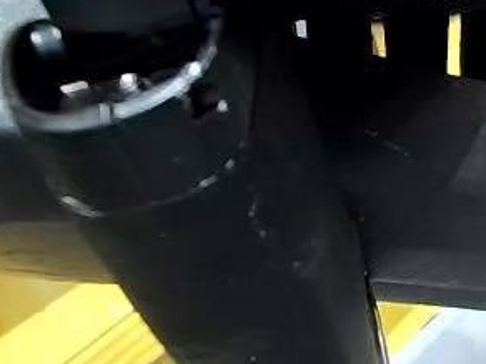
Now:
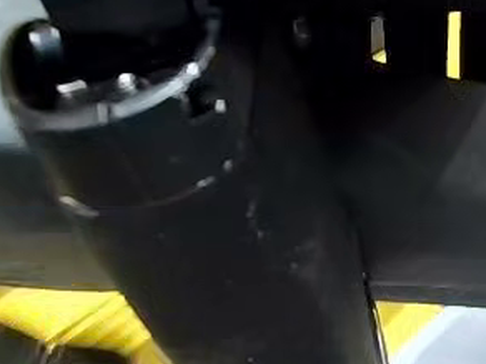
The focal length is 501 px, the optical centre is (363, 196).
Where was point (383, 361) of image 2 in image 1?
on the gripper
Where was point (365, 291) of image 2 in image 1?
on the gripper
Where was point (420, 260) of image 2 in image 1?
on the gripper
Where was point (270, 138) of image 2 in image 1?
on the gripper
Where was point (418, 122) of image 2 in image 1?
on the gripper
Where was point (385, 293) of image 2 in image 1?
on the gripper
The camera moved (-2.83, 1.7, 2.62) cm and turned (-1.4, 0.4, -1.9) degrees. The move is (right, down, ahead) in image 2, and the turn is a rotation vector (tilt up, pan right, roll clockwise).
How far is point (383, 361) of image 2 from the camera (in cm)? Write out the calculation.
In image 1: it moves with the camera, so can't triangulate
Estimated depth ≈ 8.9 cm
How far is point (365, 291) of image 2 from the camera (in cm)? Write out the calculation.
In image 1: it moves with the camera, so can't triangulate
Estimated depth ≈ 7.7 cm
